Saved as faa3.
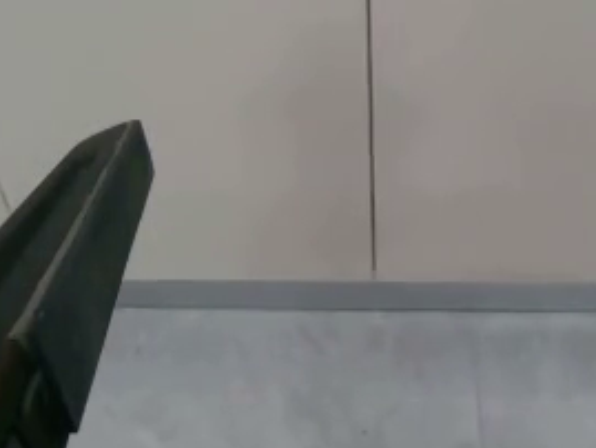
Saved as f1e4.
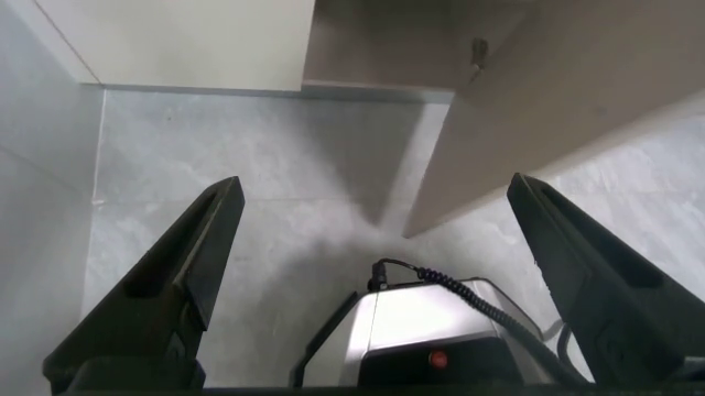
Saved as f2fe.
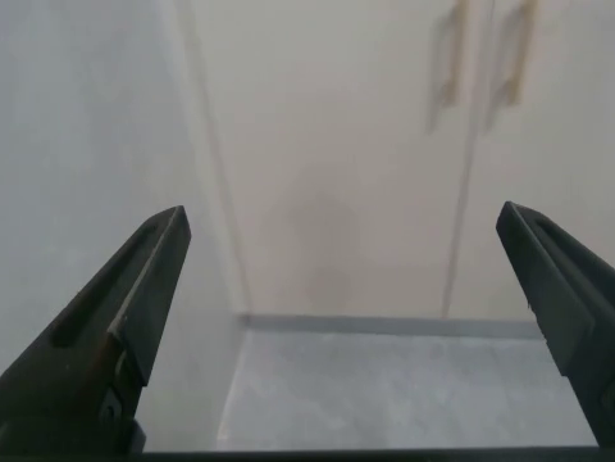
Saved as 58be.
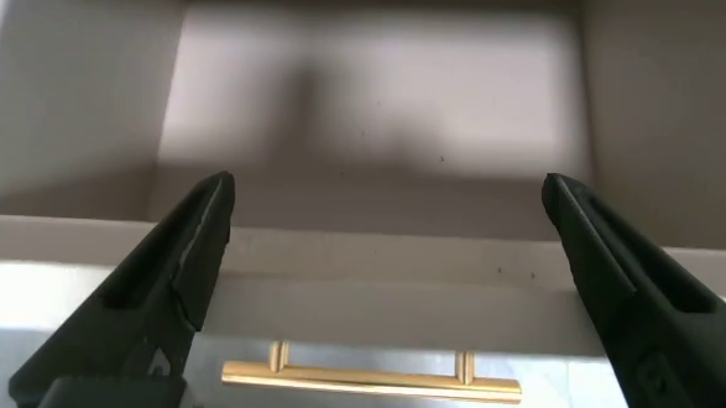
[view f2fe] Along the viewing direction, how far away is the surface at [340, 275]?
814 millimetres.
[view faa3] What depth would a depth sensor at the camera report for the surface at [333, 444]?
830 millimetres.
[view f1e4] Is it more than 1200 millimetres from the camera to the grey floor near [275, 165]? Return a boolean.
False
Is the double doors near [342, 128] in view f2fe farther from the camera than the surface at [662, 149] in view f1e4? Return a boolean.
False
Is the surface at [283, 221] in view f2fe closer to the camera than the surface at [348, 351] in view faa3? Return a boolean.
True
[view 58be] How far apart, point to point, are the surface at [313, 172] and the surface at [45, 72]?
164 millimetres.
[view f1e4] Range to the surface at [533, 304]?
917 millimetres.
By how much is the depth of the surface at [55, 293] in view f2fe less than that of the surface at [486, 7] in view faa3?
193 millimetres.
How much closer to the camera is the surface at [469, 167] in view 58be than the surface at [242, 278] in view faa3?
570 millimetres.
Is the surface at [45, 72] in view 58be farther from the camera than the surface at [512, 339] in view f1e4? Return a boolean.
False
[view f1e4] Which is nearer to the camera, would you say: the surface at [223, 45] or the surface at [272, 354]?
The surface at [223, 45].
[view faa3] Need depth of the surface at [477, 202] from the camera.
762 millimetres.
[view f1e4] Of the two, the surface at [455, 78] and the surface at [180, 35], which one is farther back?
The surface at [455, 78].
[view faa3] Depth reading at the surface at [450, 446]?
812 millimetres.
